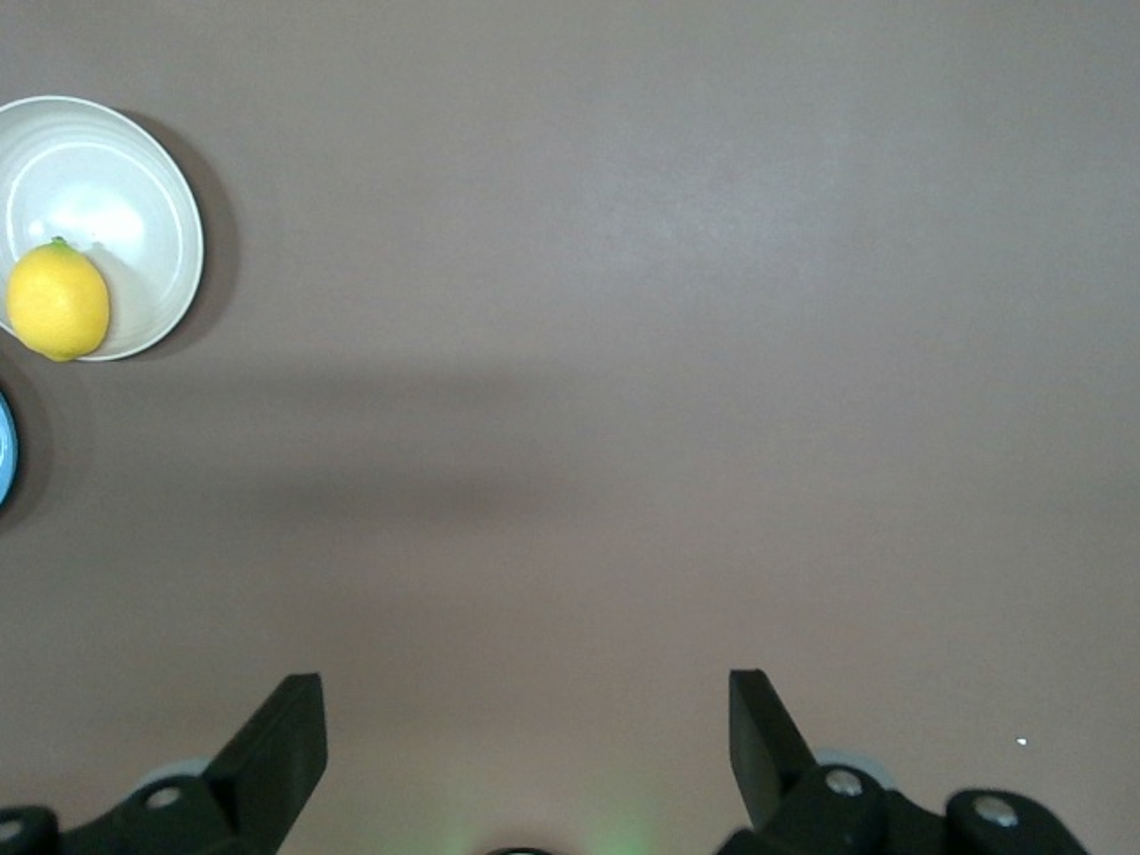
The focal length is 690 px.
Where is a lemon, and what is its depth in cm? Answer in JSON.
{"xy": [59, 298], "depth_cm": 50.0}
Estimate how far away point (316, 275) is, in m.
0.556
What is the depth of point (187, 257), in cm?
54.5
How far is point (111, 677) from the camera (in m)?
0.627
